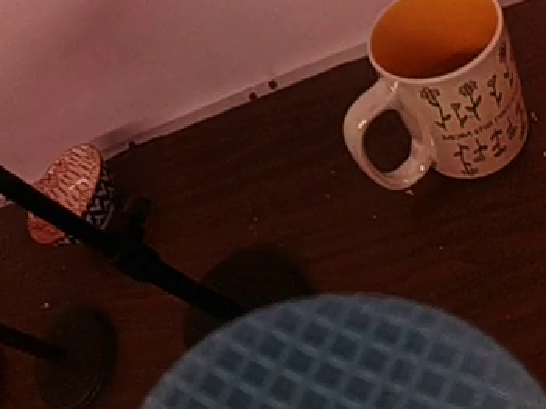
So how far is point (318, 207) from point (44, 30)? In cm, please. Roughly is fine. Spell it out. Thirty-four centimetres.
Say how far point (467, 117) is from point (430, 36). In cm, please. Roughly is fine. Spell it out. Seven centimetres.
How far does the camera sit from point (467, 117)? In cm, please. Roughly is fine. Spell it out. Thirty centimetres.
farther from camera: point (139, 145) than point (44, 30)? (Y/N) Y.
